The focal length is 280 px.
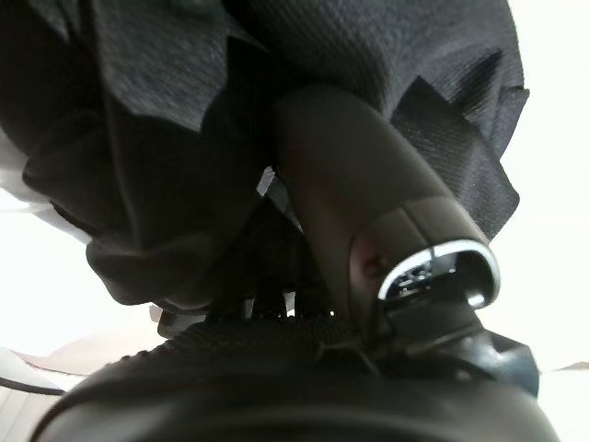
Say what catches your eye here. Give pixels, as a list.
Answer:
- gathered black cloth [165, 138]

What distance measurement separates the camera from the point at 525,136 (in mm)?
145
